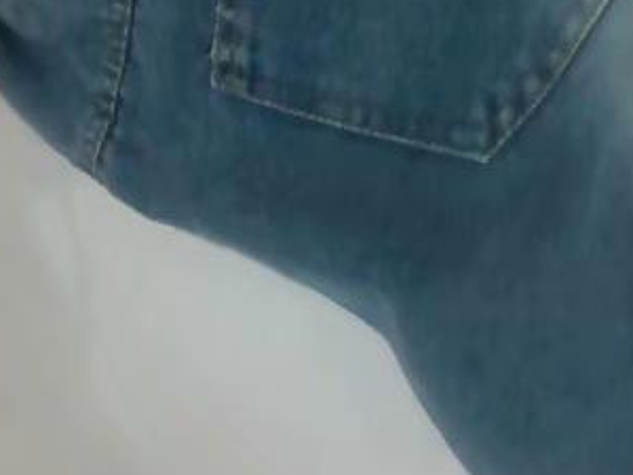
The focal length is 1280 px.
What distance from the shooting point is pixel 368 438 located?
357 mm

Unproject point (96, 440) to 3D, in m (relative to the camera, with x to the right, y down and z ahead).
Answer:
(-0.074, 0.068, 0.445)

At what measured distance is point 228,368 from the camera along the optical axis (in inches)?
15.65

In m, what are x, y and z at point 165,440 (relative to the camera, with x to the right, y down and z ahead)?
(-0.048, 0.065, 0.419)

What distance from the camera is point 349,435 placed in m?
0.362

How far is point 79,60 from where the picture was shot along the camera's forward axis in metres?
0.370

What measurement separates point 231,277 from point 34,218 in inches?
4.16

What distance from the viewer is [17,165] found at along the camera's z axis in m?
0.478

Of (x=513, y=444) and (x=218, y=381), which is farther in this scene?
(x=218, y=381)

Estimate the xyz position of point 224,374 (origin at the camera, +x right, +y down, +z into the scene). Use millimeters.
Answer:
(-28, 42, 399)

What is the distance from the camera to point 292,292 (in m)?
0.378

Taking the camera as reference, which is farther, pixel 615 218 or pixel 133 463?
pixel 133 463

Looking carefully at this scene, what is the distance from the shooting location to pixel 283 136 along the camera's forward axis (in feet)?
1.049

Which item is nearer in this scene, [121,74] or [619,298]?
[619,298]

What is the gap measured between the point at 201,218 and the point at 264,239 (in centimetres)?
2.2

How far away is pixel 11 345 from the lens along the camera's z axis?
48.1cm

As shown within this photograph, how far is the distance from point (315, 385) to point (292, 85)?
96mm

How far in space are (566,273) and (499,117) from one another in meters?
0.038

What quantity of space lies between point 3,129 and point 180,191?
16.2cm

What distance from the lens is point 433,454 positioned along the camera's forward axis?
340 mm

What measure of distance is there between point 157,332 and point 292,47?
13.7cm
